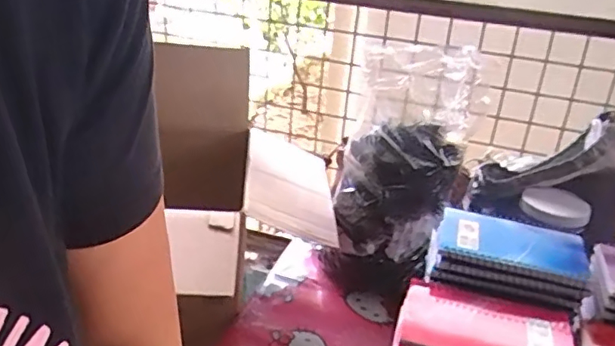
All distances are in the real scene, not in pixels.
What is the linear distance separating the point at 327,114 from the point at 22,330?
2.852 ft

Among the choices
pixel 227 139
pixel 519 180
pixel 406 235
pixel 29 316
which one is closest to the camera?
pixel 29 316

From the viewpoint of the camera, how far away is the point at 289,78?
109.3 centimetres

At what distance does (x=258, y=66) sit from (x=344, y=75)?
0.173m

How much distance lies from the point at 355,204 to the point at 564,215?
291 mm

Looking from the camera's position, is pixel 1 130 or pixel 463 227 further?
pixel 463 227

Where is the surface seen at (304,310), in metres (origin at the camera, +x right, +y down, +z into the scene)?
(-0.005, 0.193, 0.794)

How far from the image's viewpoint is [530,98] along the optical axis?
3.125 feet

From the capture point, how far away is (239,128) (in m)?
0.966

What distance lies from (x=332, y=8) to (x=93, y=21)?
0.833 m

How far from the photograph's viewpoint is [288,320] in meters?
0.772

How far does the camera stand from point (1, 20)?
21.3 cm

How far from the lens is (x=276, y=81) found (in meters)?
1.104

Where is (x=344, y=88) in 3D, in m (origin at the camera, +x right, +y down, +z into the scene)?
(0.068, -0.157, 1.048)

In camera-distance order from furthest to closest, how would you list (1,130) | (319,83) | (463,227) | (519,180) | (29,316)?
(319,83) > (519,180) > (463,227) > (29,316) > (1,130)

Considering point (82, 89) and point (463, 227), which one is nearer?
point (82, 89)

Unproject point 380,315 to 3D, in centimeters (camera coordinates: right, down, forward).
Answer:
(10.3, 20.2, 79.7)

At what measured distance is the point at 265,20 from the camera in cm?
109.1

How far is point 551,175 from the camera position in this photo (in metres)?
0.823

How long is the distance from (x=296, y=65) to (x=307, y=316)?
512 millimetres

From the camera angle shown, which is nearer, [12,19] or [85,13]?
[12,19]

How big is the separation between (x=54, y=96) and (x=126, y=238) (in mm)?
104

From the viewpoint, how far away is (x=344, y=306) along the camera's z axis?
0.810 meters
